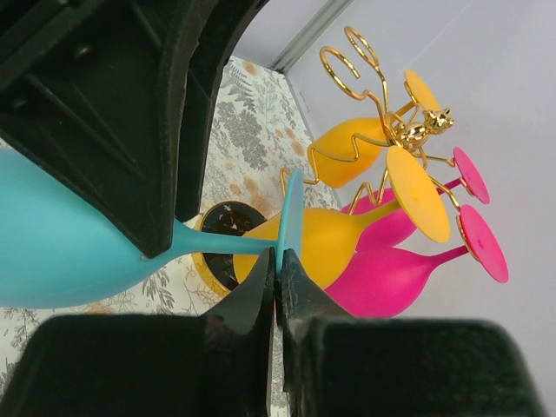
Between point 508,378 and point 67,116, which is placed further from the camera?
point 67,116

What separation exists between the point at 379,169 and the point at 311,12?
0.401m

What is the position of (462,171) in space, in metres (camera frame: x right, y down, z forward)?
(0.199, -0.045, 0.370)

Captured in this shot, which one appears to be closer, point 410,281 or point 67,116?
point 67,116

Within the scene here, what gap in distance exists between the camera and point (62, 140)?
116 millimetres

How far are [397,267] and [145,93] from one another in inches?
11.64

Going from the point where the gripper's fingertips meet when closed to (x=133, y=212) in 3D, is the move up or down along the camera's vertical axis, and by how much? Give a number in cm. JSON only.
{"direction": "up", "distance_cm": 1.9}

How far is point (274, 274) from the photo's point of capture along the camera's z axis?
11.5 centimetres

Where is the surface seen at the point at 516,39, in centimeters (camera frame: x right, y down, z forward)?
(38.2, -28.1, 54.6)

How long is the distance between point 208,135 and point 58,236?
7.5 centimetres

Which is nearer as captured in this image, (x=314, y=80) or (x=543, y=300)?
(x=543, y=300)

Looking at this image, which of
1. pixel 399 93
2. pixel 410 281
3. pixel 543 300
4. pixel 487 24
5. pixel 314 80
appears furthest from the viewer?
pixel 314 80

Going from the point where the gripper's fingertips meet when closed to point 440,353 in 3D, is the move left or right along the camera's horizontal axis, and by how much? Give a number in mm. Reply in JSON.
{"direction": "right", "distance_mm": 16}

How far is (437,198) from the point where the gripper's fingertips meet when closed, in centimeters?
16.1

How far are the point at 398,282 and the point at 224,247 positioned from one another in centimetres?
23.5

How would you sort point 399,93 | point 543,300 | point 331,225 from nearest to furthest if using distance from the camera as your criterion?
point 331,225
point 543,300
point 399,93

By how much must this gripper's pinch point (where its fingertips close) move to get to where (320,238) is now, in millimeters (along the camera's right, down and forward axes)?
(31, 2, 120)

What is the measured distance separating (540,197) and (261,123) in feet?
1.663

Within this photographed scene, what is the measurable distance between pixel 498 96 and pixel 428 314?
1.352ft

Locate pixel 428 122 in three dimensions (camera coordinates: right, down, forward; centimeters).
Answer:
(13.3, -8.1, 30.4)

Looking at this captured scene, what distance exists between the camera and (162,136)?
0.113 meters

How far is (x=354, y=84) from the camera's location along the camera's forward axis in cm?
76.0

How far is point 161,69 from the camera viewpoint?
0.101m

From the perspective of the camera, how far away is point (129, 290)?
0.383 m

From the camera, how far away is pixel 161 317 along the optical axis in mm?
35

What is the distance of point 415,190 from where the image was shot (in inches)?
9.43

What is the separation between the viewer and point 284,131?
74.5 cm
